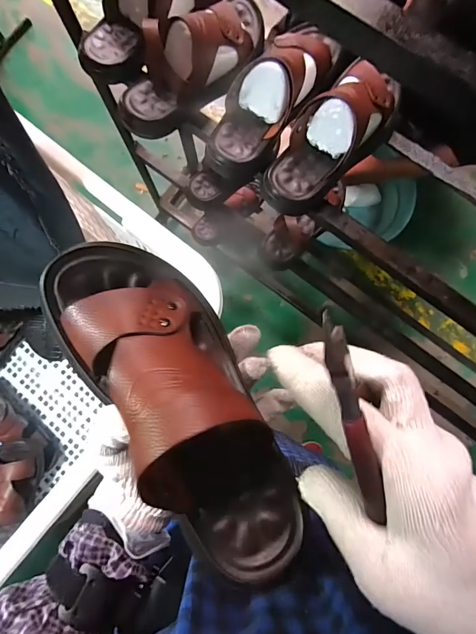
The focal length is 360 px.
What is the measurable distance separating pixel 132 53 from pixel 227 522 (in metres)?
0.686

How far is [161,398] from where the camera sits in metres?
0.204

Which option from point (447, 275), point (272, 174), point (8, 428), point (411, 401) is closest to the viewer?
point (411, 401)

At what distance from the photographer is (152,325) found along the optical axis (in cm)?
23.8

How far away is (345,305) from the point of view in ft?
2.877

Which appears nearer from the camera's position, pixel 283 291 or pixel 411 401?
pixel 411 401

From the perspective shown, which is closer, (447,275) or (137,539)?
(137,539)

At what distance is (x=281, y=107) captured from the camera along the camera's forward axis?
532 mm

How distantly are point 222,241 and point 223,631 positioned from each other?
1135mm

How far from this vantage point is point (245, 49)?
585 mm

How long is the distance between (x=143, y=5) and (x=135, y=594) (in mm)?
728

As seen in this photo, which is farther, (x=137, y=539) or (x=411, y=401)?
(x=137, y=539)

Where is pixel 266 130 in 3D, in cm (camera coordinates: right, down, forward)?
(4.5, -29.0, 56.5)

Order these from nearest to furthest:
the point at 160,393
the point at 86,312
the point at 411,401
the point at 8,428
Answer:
1. the point at 411,401
2. the point at 160,393
3. the point at 86,312
4. the point at 8,428

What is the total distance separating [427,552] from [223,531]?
0.478ft

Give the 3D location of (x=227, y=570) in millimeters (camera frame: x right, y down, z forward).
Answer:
(-7, 166, 239)

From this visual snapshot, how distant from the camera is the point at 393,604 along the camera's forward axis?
0.150 m

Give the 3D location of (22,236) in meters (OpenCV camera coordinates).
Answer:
(-0.369, -0.138, 0.625)

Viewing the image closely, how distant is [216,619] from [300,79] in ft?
2.063

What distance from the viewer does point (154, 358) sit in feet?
0.762

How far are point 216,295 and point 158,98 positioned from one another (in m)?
0.324

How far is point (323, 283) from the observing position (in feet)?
2.852

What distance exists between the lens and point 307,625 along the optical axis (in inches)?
8.92
